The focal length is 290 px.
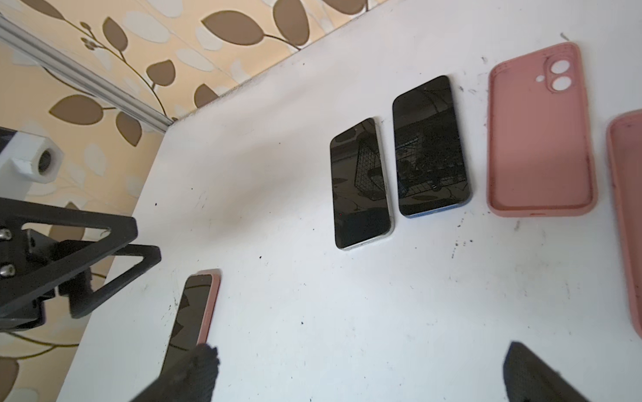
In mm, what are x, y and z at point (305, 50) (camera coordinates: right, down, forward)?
(-26, -266, 550)

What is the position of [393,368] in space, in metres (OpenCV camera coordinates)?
(0.063, 0.132, 0.242)

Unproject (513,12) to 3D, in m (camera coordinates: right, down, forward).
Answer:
(0.209, -0.192, 0.288)

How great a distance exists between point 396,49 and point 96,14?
60.9cm

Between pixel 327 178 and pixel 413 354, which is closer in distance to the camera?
pixel 413 354

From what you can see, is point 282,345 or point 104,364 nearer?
point 282,345

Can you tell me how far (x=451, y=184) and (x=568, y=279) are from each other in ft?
0.365

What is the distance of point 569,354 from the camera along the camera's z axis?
17.1 centimetres

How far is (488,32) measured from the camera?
11.78 inches

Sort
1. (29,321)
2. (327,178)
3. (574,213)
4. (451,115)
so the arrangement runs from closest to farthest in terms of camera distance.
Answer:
(574,213), (29,321), (451,115), (327,178)

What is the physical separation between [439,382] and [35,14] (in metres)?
0.931

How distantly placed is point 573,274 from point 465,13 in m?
0.302

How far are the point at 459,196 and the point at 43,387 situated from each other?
878 mm

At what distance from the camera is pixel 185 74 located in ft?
2.396

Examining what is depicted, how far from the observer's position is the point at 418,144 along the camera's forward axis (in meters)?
0.296

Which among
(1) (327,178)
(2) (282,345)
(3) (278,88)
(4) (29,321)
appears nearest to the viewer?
(4) (29,321)

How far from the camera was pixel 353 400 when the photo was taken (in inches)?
10.02

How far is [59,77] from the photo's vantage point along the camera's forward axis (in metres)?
0.766

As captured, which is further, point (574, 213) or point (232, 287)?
point (232, 287)

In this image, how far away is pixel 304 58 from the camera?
53.6 cm

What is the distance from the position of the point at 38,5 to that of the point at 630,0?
3.075 feet

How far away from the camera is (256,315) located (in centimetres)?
37.0

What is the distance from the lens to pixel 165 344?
47.1 centimetres
